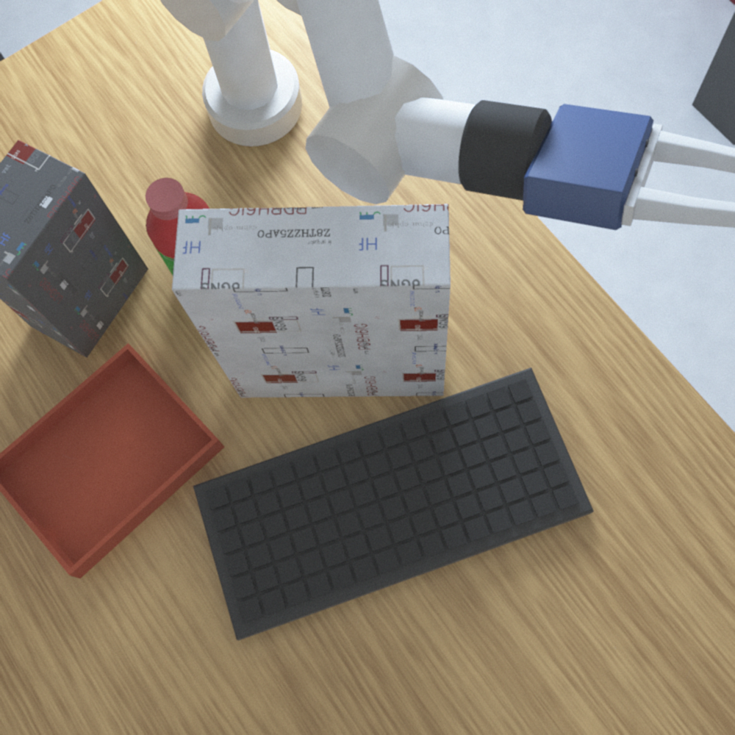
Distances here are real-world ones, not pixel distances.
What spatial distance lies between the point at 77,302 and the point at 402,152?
1.026ft

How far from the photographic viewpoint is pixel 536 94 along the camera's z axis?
1.980m

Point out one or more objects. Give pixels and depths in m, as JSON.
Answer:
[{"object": "tray", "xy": [104, 461], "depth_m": 0.780}, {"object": "box", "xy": [61, 250], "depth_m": 0.702}]

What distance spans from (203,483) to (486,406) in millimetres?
243

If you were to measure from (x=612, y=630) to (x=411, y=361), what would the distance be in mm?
263

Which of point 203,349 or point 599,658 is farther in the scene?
point 203,349

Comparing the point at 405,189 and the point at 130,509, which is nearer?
the point at 130,509

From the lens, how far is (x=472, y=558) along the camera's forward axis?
737 millimetres

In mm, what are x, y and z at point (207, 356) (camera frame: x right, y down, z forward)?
(-141, -9, 809)

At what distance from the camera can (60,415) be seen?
786 millimetres

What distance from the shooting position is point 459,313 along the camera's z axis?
31.81 inches

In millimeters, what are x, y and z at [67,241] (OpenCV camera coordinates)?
(-231, -97, 703)

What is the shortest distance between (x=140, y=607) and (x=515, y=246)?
1.468ft

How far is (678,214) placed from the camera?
552mm

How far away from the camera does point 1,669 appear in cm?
73.1

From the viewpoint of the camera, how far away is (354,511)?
73.8cm

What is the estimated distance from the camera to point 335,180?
0.660m

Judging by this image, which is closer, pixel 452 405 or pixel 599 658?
pixel 599 658
